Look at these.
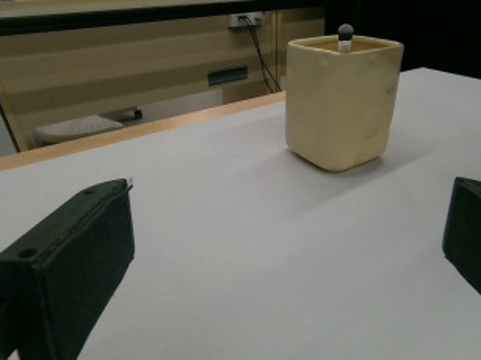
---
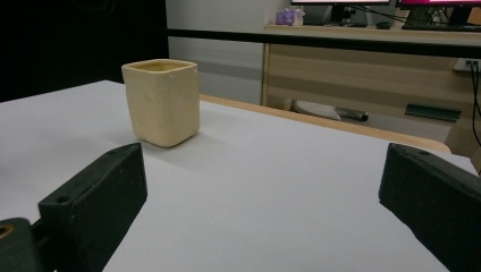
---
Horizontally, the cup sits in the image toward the left.
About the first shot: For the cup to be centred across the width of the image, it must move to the left.
